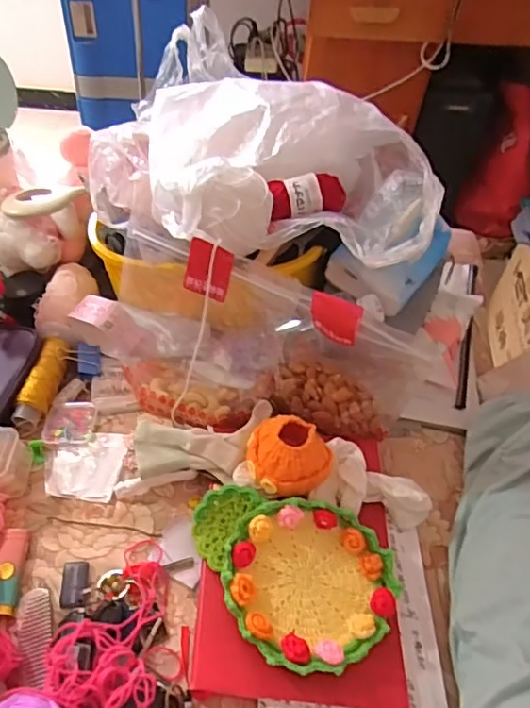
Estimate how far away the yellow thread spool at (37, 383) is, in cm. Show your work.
Edge pixels: (63, 340), (21, 428)
Physical span ≈ 11.3 cm
Span in the image = √((63 - 21)² + (428 - 340)²) = 98 px
Focal length ≈ 560 px
Depth = focal length × physical span / span in the image = 560 × 11.3 / 98 = 64.6 cm
